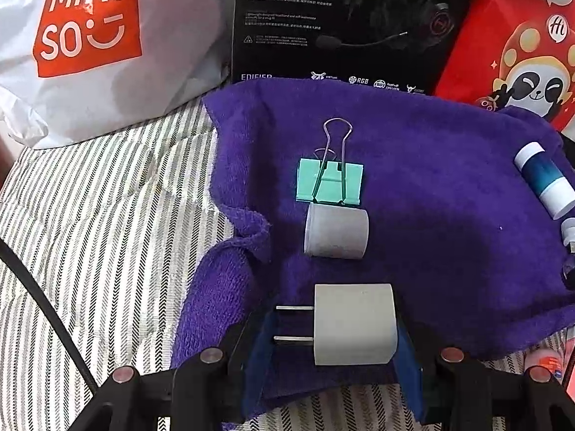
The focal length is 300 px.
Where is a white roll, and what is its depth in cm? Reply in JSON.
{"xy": [336, 232], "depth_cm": 15.4}
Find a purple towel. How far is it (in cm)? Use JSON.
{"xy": [471, 250], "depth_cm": 19.7}
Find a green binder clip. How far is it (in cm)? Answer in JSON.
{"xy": [323, 181], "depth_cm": 18.9}
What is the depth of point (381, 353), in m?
0.10
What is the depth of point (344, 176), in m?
0.19
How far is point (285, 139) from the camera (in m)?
0.22
